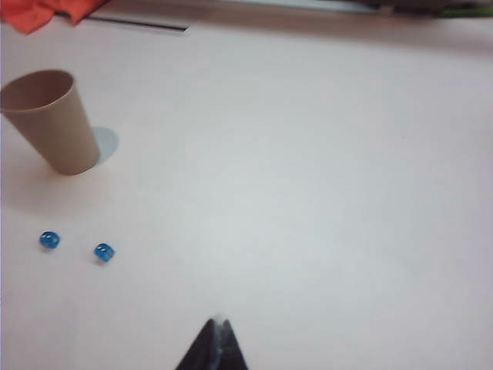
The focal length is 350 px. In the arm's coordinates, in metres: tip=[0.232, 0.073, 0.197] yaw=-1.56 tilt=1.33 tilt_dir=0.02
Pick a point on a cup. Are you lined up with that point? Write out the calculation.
Cup: at (50, 122)
Going straight down, the gripper lands: below the picture
Gap right in the picture ≈ -0.188 m
Gap up in the picture ≈ 0.227 m
Picture right, in the arm's axes = (cos(yaw), sin(yaw)) = (cos(-1.56), sin(-1.56)) = (0.011, -1.000)
Picture up, in the arm's axes = (-sin(yaw), cos(yaw)) = (1.000, 0.011)
Move = gap right * picture right + gap up * picture up = -0.188 * (0.011, -1.000) + 0.227 * (1.000, 0.011) = (0.225, 0.190) m
New position = tip + move = (0.232, 0.073) + (0.225, 0.190) = (0.457, 0.263) m
Distance to move = sqrt(0.225^2 + 0.190^2) = 0.294 m
Lined up (within 0.02 m)? 0.294 >= 0.02, so no
